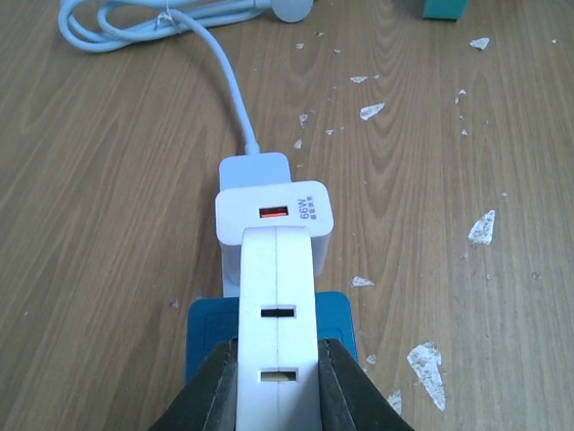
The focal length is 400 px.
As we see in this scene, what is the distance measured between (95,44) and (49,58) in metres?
0.050

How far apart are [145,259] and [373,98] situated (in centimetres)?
20.4

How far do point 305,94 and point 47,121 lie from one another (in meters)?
0.205

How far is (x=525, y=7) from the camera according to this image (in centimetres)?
35.7

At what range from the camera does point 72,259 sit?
10.02 inches

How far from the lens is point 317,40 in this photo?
345 millimetres

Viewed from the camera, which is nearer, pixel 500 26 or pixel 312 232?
pixel 312 232

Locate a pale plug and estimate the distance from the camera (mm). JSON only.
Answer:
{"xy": [253, 169], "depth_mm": 244}

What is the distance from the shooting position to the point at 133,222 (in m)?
0.266

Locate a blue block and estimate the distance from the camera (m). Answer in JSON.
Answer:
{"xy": [212, 330], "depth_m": 0.139}

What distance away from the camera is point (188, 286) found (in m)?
0.244

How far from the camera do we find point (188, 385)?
70mm

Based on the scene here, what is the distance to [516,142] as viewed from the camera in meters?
0.287

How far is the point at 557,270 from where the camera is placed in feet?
0.793

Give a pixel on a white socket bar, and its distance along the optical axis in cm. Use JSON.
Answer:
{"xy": [276, 279], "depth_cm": 8.8}

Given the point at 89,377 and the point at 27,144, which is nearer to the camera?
the point at 89,377

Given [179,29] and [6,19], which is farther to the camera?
[6,19]

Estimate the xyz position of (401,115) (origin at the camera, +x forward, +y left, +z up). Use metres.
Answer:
(0.303, -0.085, 0.075)

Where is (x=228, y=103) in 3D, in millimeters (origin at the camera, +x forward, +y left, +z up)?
(313, 46, 87)

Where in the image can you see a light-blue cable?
[228, 74]

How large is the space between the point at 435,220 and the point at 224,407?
0.722 ft
